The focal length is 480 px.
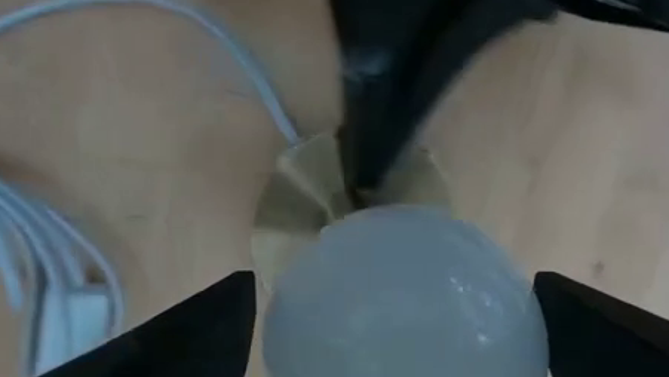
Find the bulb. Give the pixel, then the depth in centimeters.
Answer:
(398, 343), 9.4 centimeters

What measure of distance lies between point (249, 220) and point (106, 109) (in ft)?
0.261

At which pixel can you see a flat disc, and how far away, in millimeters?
(292,195), 218 millimeters

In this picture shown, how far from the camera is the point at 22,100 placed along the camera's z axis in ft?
0.692

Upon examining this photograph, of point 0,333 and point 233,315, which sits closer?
point 233,315

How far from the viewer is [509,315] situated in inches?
3.79

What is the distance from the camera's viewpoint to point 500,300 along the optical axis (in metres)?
0.097

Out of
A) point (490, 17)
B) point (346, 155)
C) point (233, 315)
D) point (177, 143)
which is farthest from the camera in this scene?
point (177, 143)

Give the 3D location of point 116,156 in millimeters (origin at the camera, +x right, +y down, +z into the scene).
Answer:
(-97, -14, 218)

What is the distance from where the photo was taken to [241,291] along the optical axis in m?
0.095

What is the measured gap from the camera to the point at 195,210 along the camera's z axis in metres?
0.226

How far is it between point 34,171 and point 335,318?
0.181m

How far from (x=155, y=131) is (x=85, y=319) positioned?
9.5 centimetres

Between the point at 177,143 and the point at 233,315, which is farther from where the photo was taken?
the point at 177,143

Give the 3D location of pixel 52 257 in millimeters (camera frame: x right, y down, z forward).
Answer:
(-129, 32, 223)

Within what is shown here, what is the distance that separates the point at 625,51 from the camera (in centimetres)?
23.3

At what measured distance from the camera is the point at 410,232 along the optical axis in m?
0.105

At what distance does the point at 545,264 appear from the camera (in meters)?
0.248
